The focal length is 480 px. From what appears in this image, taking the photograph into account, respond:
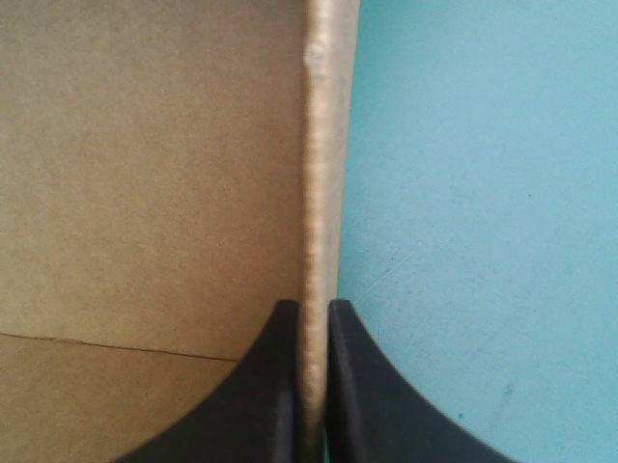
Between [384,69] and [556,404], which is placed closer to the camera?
[556,404]

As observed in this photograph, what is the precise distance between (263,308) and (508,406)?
23.6cm

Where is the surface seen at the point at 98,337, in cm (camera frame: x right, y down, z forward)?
(-8.4, 5.1, 19.3)

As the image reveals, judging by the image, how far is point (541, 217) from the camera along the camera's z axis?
369 millimetres

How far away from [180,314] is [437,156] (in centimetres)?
26.7

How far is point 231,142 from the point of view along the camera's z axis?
17.0 cm

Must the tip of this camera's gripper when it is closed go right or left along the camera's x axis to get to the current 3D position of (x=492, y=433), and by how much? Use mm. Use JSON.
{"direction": "right", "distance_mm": 125}

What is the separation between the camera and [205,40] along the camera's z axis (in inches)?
6.38

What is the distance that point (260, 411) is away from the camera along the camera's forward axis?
0.07m

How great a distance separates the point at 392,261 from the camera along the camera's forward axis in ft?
1.20

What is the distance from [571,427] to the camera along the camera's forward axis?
0.33 meters

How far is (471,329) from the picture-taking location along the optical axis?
34.9 cm

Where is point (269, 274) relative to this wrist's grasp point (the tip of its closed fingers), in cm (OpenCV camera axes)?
(-1.6, -0.7, 5.8)

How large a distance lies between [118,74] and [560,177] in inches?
13.30

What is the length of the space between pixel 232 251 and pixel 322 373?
0.09 meters

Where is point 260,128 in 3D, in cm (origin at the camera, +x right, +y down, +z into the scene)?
(-1.7, -2.8, 16.8)

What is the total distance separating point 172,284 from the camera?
185 millimetres

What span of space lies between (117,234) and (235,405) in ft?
0.41

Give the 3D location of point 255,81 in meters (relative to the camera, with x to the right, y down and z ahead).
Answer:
(-0.018, -0.044, 0.164)

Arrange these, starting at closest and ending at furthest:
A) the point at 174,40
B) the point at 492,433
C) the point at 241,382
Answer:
the point at 241,382 → the point at 174,40 → the point at 492,433

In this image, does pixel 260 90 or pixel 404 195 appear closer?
pixel 260 90

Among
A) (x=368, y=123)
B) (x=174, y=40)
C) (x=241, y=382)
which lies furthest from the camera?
(x=368, y=123)

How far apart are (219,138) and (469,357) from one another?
26.2cm

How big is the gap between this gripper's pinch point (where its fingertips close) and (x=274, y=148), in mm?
72

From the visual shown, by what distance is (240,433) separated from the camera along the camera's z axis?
66 millimetres

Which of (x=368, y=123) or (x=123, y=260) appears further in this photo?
(x=368, y=123)

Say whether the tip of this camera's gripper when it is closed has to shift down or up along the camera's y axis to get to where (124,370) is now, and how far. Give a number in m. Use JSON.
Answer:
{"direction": "down", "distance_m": 0.030}
